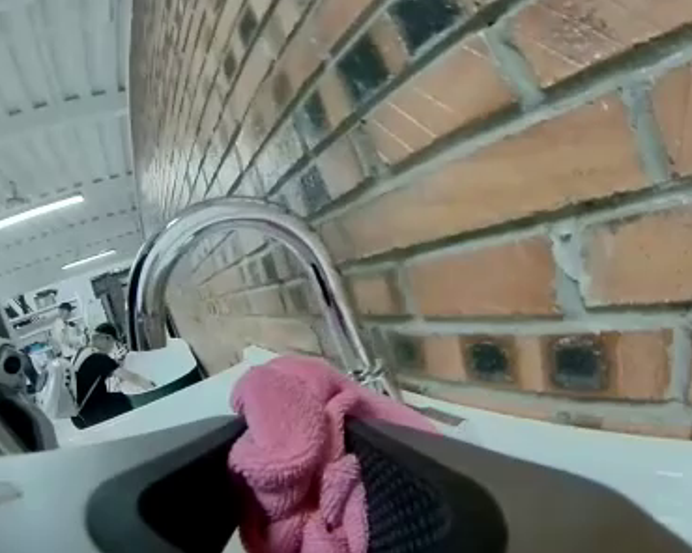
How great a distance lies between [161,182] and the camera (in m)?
1.00

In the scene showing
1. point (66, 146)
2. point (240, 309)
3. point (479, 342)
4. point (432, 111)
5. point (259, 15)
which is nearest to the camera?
point (432, 111)

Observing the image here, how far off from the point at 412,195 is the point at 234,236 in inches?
15.86

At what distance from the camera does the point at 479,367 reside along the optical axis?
0.695 feet

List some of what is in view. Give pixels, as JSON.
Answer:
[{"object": "bunched pink cloth", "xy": [298, 488]}]

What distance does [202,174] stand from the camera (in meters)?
0.56

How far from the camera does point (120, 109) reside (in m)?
1.61

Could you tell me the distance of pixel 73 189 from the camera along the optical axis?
227.7cm

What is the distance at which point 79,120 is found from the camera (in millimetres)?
1450

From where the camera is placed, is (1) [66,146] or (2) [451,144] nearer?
(2) [451,144]

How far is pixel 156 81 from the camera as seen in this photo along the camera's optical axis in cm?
67.4

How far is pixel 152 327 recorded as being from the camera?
13.5cm

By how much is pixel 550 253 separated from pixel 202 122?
22.75 inches

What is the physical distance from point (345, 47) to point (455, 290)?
0.21 metres

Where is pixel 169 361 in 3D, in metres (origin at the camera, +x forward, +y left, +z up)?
(1.923, 1.383, -0.687)

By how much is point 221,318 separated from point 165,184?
60.0 cm

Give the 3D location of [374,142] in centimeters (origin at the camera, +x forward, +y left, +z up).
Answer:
(21.6, -2.5, 10.6)

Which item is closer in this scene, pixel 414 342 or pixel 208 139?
pixel 414 342
